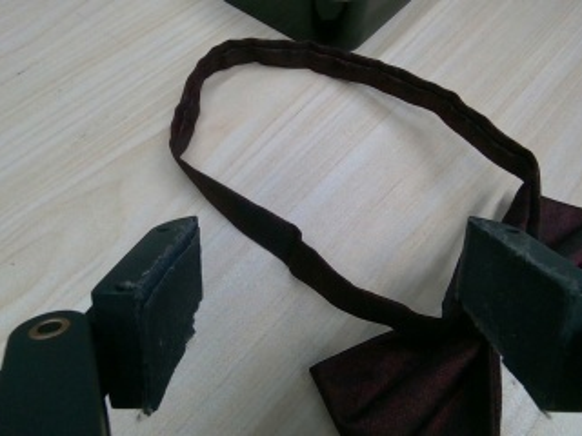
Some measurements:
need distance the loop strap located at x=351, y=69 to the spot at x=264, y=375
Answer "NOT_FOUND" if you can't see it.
Roughly 14.0 cm.
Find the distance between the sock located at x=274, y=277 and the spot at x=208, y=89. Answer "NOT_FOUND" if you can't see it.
NOT_FOUND
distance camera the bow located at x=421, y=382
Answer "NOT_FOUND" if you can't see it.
Roughly 12.0 cm.
